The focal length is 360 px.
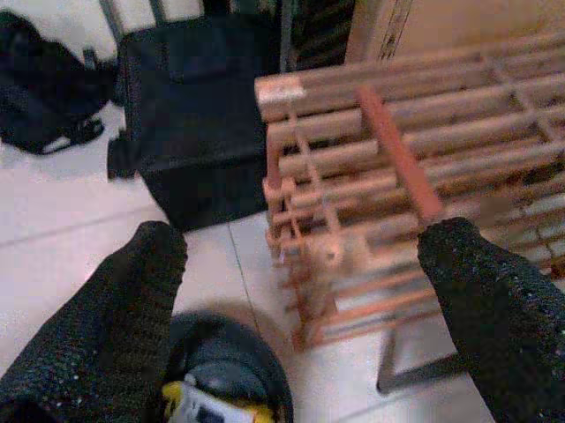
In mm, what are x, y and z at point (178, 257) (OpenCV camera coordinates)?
(-28, 14, 97)

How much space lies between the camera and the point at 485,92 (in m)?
0.34

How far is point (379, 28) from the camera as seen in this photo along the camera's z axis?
383mm

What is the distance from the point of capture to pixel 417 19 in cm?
38.3

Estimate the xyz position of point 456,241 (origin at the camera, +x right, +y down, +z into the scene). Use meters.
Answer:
(0.042, 0.009, 0.086)

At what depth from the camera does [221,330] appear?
52.3cm

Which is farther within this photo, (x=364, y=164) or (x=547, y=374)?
(x=364, y=164)

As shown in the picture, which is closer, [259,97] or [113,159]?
[259,97]

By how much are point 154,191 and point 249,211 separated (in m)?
0.22

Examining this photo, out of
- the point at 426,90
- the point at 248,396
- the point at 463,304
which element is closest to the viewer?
the point at 463,304

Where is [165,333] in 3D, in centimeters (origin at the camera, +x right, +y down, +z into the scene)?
(-2.7, 3.0, 8.4)

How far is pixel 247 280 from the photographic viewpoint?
712 mm

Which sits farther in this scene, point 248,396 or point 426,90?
point 248,396

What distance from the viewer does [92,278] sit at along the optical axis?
72 mm

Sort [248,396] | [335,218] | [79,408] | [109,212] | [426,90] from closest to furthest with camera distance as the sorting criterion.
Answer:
[79,408]
[335,218]
[426,90]
[248,396]
[109,212]

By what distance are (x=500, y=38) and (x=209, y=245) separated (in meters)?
0.60

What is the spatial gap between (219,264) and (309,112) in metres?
0.45

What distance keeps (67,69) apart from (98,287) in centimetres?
98.8

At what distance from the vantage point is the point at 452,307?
87 mm

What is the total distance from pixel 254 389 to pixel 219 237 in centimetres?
31.2

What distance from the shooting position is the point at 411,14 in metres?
0.38

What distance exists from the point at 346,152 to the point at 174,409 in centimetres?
46.2

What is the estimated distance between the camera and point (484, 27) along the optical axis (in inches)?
15.58
